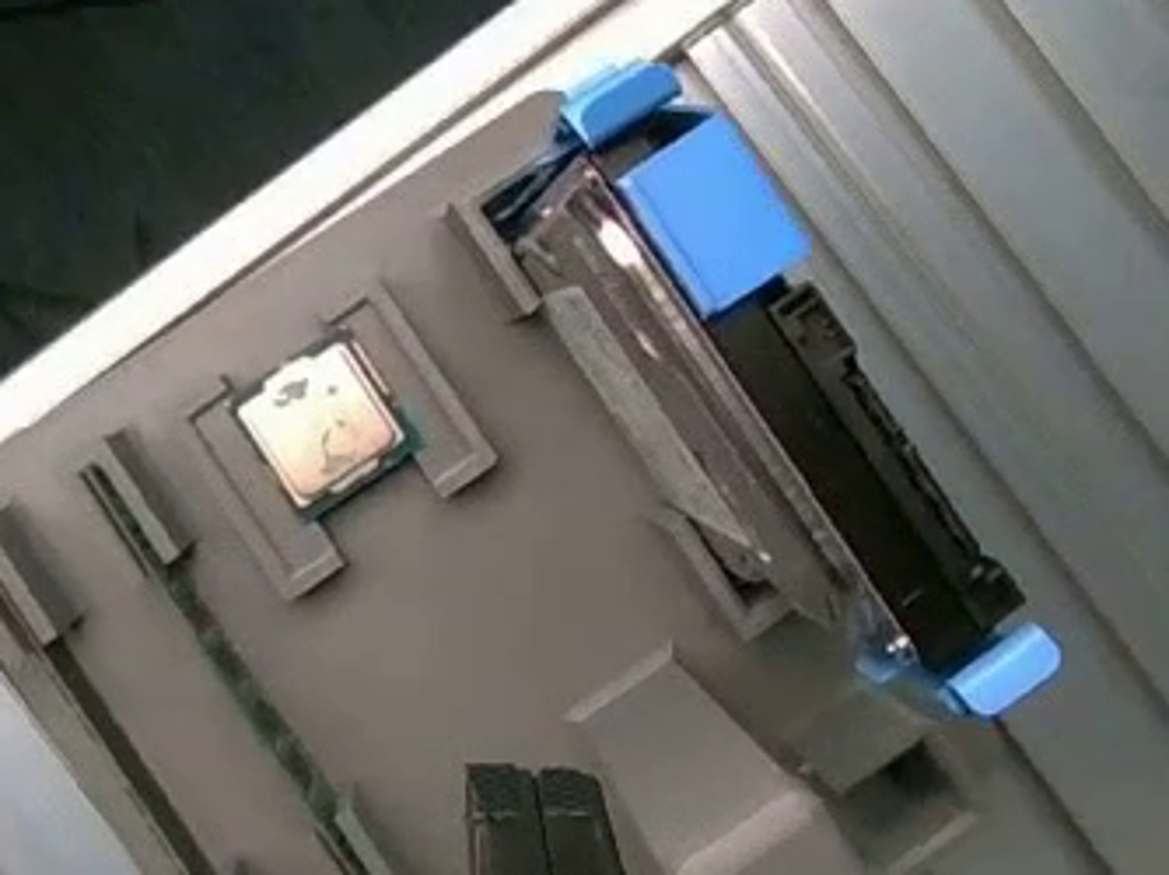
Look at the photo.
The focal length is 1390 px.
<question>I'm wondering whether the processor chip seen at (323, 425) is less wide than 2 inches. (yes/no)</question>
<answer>yes</answer>
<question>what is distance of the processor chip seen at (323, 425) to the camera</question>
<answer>Roughly 0.352 meters from the viewpoint.</answer>
